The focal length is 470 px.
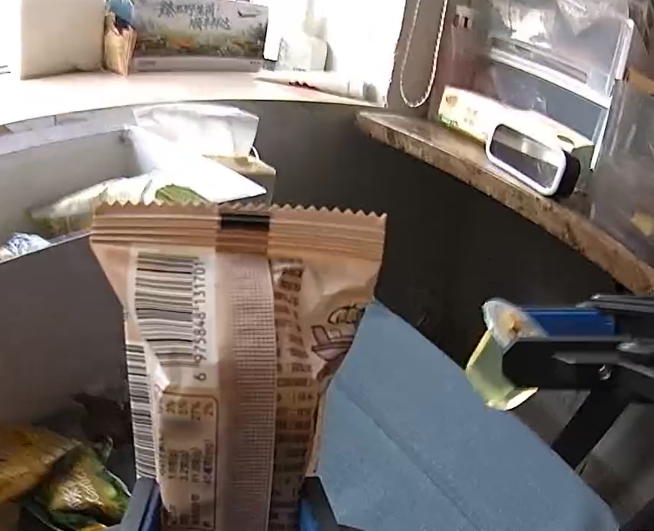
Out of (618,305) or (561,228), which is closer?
(618,305)

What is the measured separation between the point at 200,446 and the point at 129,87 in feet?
2.039

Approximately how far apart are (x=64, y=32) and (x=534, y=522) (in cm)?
94.2

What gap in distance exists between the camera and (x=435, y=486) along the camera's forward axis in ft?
0.903

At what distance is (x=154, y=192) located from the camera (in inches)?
11.40

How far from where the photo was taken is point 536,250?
3.829ft

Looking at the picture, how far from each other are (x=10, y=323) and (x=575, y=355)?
0.849 feet

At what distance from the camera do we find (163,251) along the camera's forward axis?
102 millimetres

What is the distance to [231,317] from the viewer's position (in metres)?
0.099

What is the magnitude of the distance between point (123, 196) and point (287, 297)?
261mm

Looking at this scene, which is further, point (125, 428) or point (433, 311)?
point (433, 311)

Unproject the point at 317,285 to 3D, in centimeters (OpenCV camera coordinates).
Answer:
(-0.2, 0.5, 10.6)

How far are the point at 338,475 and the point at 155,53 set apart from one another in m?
0.783

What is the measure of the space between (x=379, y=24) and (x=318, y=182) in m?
0.323

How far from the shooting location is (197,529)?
94mm

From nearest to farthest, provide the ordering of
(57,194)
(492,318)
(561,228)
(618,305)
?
(492,318)
(618,305)
(57,194)
(561,228)

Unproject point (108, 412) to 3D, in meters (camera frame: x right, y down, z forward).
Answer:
(-0.130, 0.085, 0.245)

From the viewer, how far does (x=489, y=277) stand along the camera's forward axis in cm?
129.4

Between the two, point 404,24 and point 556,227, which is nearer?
point 556,227

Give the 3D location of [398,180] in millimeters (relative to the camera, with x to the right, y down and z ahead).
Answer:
(146, -172, 915)

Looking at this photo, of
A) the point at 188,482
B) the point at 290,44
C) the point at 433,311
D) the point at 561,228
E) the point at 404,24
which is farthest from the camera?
the point at 433,311

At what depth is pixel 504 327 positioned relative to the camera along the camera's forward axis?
17.9cm

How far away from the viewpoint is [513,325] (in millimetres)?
185
